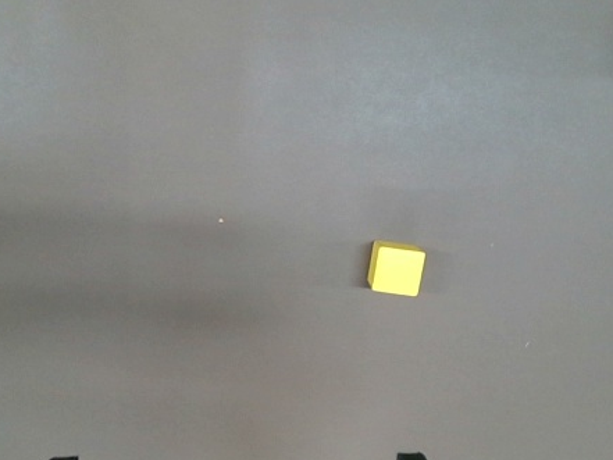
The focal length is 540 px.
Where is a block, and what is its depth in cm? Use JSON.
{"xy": [395, 268], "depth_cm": 57.9}
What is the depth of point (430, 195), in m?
0.604
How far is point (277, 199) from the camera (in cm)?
61.7
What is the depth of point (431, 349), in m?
0.644
